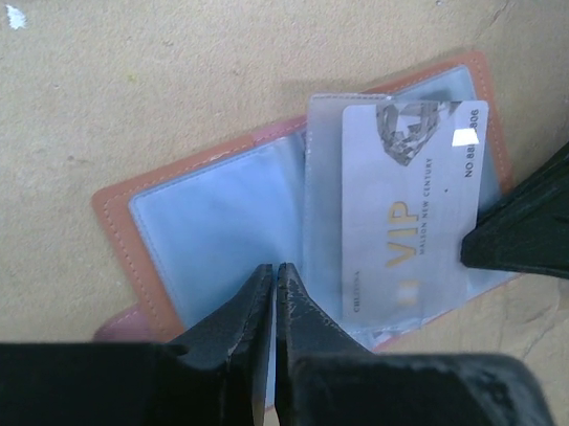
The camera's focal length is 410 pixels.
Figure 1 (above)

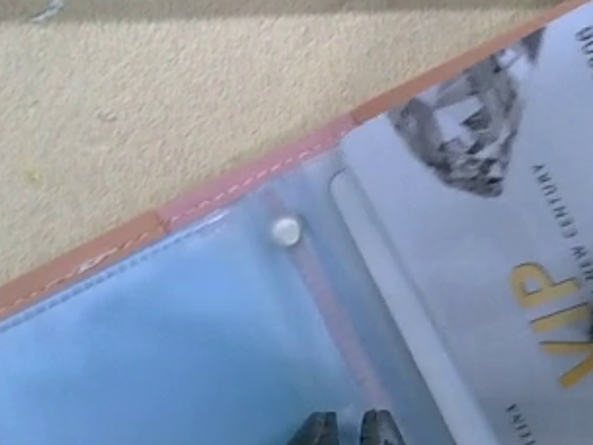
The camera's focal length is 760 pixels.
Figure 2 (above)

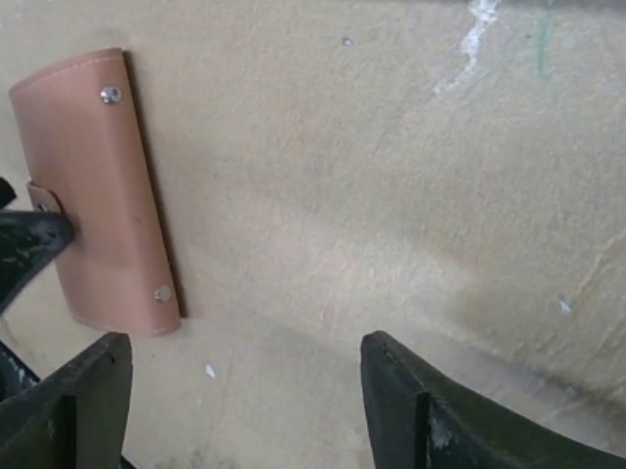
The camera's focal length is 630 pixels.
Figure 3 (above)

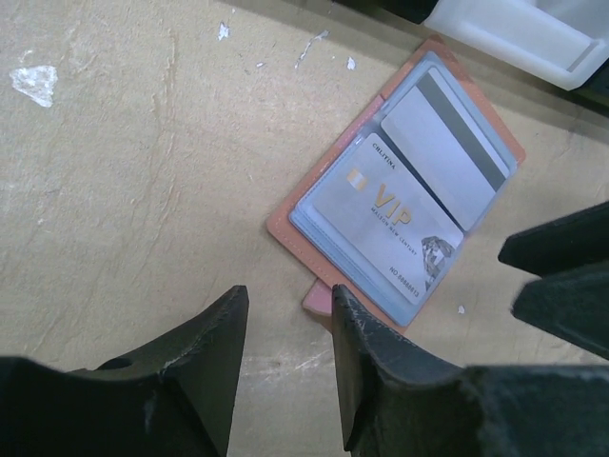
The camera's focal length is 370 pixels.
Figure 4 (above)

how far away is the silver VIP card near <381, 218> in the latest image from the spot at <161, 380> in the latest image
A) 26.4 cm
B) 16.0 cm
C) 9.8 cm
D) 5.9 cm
B
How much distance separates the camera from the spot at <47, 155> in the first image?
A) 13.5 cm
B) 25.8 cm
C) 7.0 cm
A
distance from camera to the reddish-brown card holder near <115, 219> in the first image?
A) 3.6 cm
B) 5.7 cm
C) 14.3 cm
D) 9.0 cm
C
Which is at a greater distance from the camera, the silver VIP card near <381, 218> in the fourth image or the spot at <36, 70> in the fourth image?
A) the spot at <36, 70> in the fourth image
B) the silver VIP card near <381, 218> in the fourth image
B
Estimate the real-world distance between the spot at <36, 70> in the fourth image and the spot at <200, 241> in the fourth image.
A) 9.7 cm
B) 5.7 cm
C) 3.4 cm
A
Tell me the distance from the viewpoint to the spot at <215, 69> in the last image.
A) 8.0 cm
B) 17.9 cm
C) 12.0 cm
B
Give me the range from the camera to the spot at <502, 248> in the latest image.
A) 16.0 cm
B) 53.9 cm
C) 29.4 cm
A
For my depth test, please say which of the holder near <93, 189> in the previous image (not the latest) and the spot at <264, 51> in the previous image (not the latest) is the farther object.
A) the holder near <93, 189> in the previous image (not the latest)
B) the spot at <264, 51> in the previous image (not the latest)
A
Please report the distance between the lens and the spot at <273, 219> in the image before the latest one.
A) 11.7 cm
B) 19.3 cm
B
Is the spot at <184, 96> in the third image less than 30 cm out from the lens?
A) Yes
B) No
A
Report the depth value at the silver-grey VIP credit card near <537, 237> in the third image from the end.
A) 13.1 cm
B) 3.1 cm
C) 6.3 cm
A
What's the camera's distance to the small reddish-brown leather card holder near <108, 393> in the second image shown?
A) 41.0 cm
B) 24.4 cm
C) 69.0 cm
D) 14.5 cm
D
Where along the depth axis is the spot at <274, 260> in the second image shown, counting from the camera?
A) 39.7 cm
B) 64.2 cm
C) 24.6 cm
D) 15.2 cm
D
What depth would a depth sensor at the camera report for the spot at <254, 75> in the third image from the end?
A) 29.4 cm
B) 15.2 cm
B
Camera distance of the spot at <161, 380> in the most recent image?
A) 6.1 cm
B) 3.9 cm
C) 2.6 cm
A
